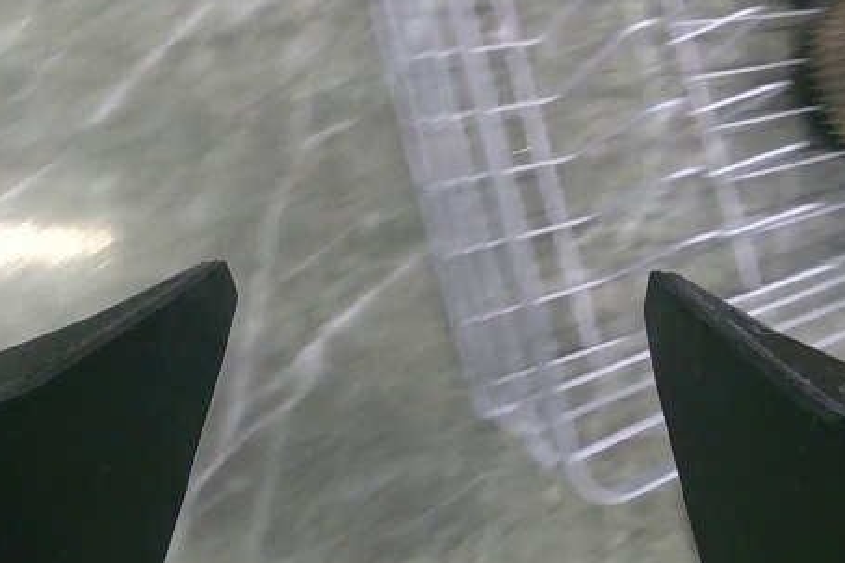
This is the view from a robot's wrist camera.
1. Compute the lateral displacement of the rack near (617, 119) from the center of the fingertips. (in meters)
right 0.087
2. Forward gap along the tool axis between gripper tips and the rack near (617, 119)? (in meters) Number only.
0.208
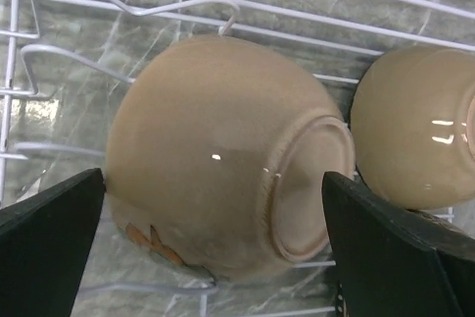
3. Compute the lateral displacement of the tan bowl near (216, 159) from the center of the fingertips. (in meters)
right 0.003
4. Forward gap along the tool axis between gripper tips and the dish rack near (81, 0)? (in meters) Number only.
0.116
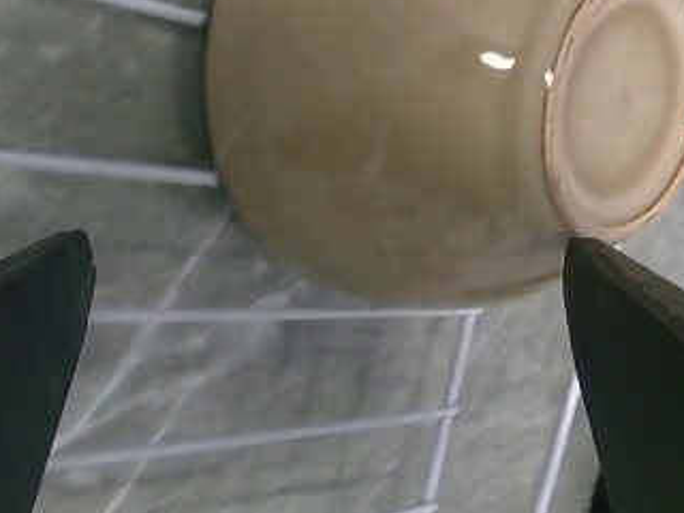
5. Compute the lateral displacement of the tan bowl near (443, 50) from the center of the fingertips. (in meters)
right 0.020
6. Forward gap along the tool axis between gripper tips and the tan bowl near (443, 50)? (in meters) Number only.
0.020
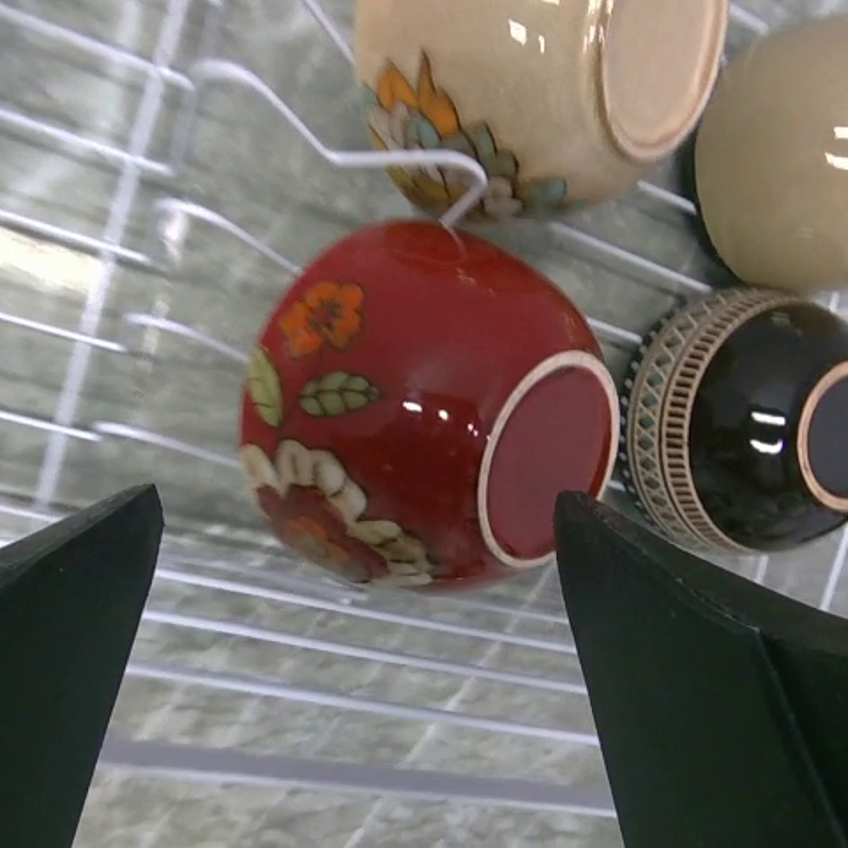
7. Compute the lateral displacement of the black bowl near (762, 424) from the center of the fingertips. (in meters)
right 0.138
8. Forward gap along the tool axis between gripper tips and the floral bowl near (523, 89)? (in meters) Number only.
0.093
